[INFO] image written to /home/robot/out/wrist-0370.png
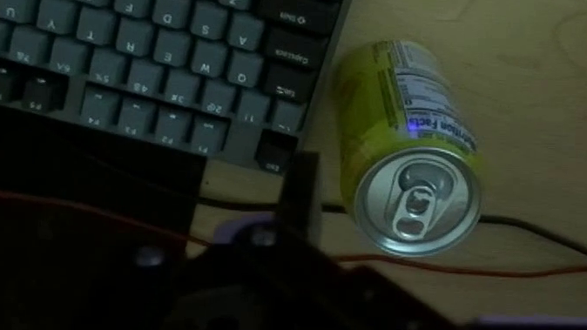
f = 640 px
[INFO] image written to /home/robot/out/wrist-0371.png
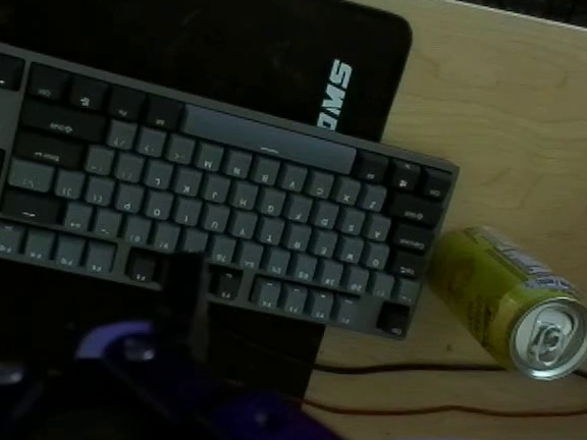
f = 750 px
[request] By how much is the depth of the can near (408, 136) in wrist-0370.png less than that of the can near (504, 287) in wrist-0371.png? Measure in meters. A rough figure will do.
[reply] 0.19 m
